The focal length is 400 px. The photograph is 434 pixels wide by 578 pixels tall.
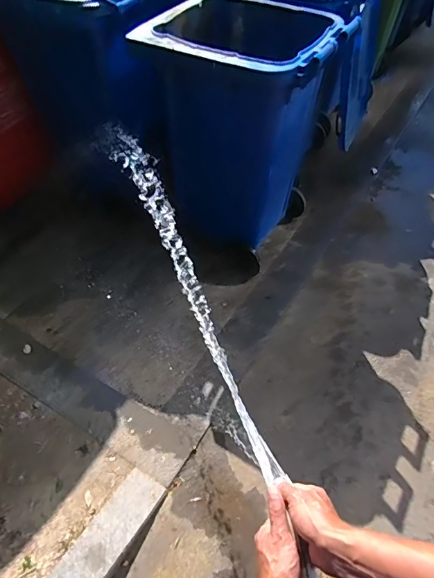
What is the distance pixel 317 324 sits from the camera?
70.85 inches

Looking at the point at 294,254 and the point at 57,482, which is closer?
the point at 57,482

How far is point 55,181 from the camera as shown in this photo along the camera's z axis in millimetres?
2269

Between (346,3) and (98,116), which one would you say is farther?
(98,116)

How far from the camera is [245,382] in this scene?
5.642 ft

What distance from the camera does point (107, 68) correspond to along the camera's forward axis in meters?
1.780

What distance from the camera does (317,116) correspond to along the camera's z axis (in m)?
2.554

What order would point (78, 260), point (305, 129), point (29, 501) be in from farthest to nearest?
1. point (78, 260)
2. point (305, 129)
3. point (29, 501)

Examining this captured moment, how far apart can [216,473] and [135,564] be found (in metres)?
0.388

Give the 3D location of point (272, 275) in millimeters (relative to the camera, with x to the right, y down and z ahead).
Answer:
(260, -59, 1896)

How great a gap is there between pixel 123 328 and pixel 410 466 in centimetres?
130.6

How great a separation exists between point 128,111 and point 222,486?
66.19 inches

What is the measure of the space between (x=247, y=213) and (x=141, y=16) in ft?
2.937

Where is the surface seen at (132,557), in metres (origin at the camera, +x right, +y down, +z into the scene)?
(-0.276, 0.873, 1.246)

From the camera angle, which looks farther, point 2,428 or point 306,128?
point 306,128

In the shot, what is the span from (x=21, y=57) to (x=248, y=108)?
103.7 centimetres

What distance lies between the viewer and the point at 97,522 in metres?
1.307

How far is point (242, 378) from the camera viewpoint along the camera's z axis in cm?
172.7

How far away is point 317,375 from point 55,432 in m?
1.084

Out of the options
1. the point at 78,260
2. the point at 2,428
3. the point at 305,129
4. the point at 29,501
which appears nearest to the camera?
the point at 29,501

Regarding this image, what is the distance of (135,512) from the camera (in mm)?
1330

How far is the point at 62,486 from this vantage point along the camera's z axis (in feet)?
4.615

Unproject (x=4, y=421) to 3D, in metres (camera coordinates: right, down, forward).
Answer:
(-0.833, 0.524, 1.561)
